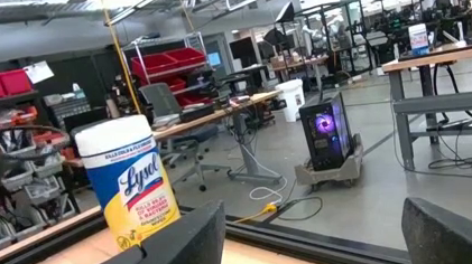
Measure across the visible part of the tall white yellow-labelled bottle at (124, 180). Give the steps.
Physical size ≈ 9.8 cm
Endpoints: (95, 192), (162, 167)
Size in the image = √((162 - 95)² + (192 - 167)²) = 72 px
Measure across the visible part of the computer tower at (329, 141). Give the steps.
Physical size ≈ 48.0 cm
Endpoints: (320, 103), (336, 168)
Size in the image = √((336 - 320)² + (168 - 103)²) = 67 px
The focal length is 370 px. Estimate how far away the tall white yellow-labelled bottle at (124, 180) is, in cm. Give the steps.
Depth = focal length · physical size / size in the image = 370 · 9.8 / 72 = 50.4 cm
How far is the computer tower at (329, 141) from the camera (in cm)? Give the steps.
Depth = focal length · physical size / size in the image = 370 · 48.0 / 67 = 265.1 cm
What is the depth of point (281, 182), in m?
2.98
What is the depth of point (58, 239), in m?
0.69
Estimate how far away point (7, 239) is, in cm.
188.8
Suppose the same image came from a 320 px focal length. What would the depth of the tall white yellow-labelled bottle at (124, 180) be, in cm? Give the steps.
Depth = focal length · physical size / size in the image = 320 · 9.8 / 72 = 43.6 cm
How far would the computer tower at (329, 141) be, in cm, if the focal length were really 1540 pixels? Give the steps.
Depth = focal length · physical size / size in the image = 1540 · 48.0 / 67 = 1103.3 cm
